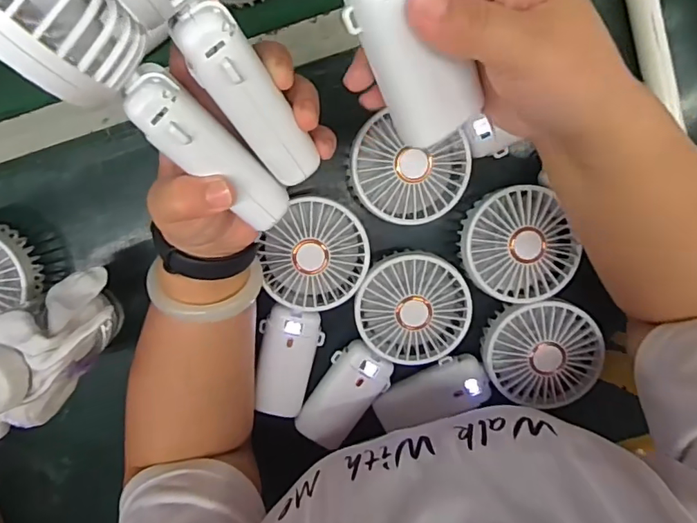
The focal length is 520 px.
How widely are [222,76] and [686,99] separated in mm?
388

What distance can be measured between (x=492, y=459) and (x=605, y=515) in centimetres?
5.8

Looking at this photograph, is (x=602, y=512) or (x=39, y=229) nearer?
(x=602, y=512)

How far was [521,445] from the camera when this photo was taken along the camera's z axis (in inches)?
11.67

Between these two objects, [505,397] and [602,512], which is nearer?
[602,512]

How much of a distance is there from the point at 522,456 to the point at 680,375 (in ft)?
0.349

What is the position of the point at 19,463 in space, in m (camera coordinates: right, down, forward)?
(-0.290, 0.178, 0.432)

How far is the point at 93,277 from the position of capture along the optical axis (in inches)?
13.62

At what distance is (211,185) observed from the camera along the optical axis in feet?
0.781

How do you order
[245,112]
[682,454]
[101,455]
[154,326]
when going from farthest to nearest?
[101,455] → [154,326] → [682,454] → [245,112]

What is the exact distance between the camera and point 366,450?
32.6 cm

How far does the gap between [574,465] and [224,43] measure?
10.53 inches

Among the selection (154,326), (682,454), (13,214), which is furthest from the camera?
(13,214)

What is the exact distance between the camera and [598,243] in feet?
1.104

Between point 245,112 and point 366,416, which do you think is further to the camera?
point 366,416

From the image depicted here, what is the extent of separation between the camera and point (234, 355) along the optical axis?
35.7cm

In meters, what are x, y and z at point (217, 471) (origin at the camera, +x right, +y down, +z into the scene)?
(-0.092, 0.147, 0.354)

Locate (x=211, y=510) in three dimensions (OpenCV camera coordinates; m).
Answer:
(-0.086, 0.156, 0.318)

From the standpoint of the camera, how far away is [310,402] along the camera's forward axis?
430mm

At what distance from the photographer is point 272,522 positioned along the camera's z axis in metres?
0.311

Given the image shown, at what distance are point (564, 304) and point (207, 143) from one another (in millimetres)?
300

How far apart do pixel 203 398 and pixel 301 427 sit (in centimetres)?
10.8

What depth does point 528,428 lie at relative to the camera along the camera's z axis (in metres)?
0.309
